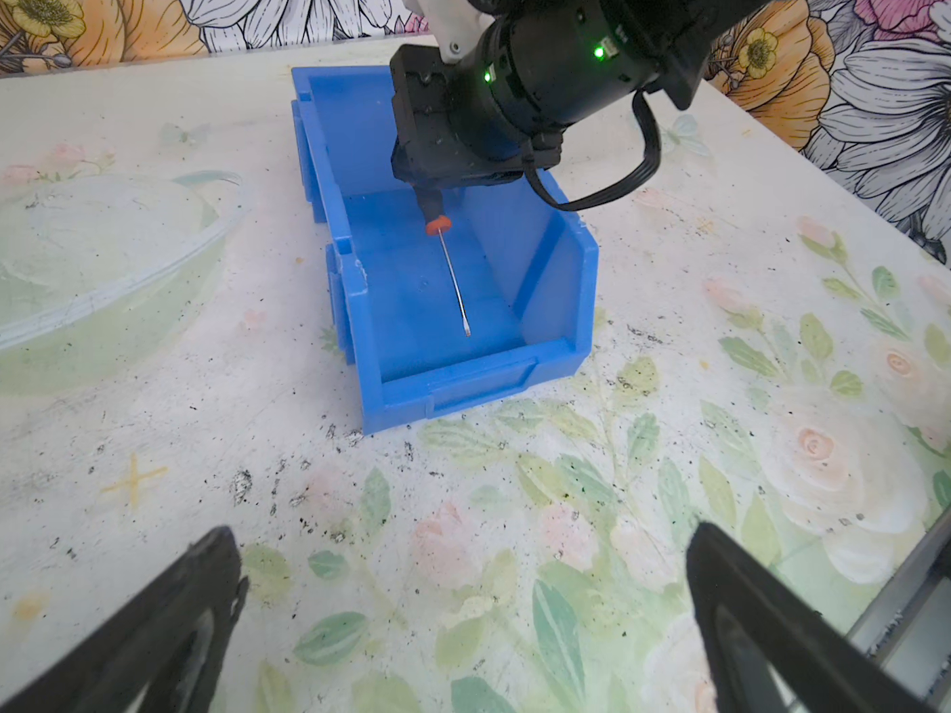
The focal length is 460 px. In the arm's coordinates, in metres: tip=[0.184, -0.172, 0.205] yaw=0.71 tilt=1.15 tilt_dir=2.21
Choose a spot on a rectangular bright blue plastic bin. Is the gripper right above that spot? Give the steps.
Rectangular bright blue plastic bin: at (548, 254)
Going straight down, the gripper lands at: (405, 643)
Gap right in the image: about 0.079 m
Gap up in the image: about 0.201 m
Image right, in the arm's axes = (cos(yaw), sin(yaw)) = (cos(0.71), sin(0.71)) = (0.758, 0.652)
Image up, in the arm's axes = (-sin(yaw), cos(yaw)) = (-0.652, 0.758)
Move = gap right * image right + gap up * image up = 0.079 * (0.758, 0.652) + 0.201 * (-0.652, 0.758) = (-0.071, 0.204) m
Target = tip + move = (0.184, -0.172) + (-0.071, 0.204) = (0.113, 0.032) m
Length of the move = sqrt((-0.071)^2 + 0.204^2) = 0.216 m
Lined up (within 0.02 m)? 0.216 >= 0.02, so no
